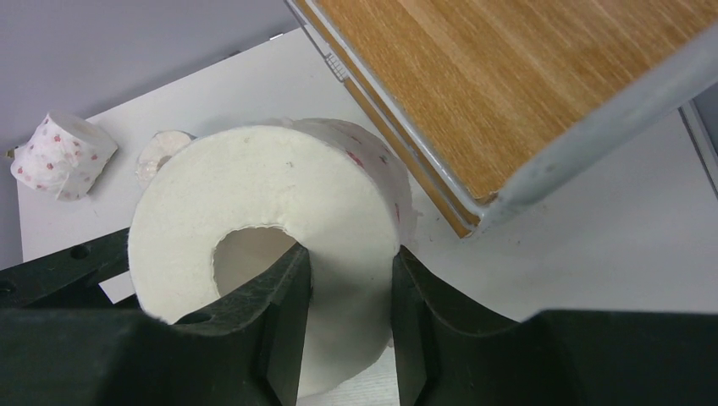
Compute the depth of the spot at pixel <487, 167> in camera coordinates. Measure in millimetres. 103 mm, roughly.
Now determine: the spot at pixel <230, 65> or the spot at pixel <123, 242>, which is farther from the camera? That would be the spot at pixel <230, 65>.
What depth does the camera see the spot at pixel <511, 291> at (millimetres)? About 467 mm from the camera.
